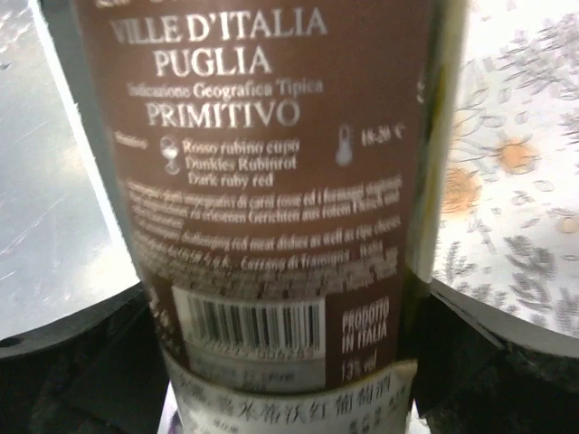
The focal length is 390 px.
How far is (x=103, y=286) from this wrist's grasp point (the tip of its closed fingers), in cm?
25.1

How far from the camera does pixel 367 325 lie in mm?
78

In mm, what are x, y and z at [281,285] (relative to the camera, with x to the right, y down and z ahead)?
(-1, 12, 70)

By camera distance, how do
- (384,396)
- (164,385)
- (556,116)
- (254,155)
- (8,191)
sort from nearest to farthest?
(254,155), (384,396), (164,385), (556,116), (8,191)

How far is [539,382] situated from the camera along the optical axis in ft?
0.20

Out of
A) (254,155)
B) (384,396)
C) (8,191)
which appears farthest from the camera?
(8,191)

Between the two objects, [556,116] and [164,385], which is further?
[556,116]

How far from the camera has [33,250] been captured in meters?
0.36

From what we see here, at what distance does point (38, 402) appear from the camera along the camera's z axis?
0.06 metres

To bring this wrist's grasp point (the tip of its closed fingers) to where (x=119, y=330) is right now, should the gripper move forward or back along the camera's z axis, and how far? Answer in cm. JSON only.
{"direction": "back", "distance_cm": 5.7}

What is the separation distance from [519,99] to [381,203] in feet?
0.62

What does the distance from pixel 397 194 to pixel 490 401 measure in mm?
45

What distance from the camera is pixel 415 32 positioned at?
62mm

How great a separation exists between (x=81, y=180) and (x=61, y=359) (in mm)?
293

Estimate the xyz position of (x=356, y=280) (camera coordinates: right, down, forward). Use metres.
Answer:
(0.013, 0.012, 0.073)

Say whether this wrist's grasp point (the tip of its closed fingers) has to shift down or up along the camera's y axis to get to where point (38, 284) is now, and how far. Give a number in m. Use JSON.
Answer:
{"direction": "down", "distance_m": 0.044}

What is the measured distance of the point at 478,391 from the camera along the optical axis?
8.0cm

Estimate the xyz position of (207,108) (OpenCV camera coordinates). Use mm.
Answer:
(-13, -17, 60)

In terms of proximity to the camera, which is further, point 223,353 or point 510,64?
point 510,64

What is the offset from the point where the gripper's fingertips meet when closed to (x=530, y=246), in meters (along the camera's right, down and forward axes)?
(0.139, -0.003, 0.073)

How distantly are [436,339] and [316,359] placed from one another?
41 millimetres

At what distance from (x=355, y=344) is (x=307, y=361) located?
0.01 m

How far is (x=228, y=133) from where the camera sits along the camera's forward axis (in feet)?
0.20

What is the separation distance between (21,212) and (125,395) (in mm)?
337

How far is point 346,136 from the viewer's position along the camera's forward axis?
0.06m

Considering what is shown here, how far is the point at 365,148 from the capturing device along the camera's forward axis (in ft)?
0.21

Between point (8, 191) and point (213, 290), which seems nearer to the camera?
point (213, 290)
